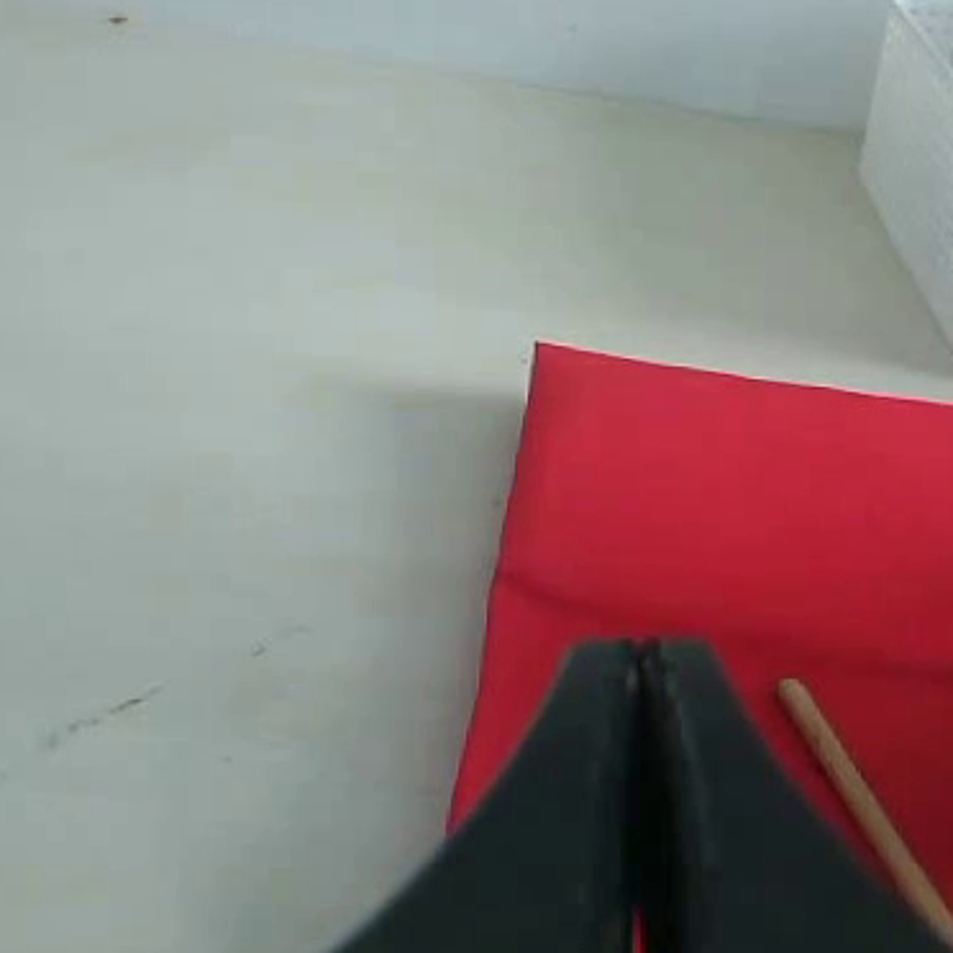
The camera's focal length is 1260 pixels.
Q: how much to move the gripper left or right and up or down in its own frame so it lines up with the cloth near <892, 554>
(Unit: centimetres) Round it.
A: 8 centimetres right, then 11 centimetres down
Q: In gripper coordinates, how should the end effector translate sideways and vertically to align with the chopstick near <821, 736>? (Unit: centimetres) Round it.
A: 5 centimetres right, then 13 centimetres down
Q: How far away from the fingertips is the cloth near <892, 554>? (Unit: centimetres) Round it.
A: 28 centimetres
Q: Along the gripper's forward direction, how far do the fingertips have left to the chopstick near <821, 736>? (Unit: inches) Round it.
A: 7 inches
